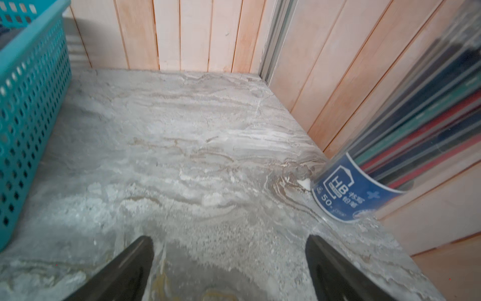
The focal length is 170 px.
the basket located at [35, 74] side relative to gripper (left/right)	left
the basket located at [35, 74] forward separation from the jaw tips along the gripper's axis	12.9 centimetres
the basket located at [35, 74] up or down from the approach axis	up
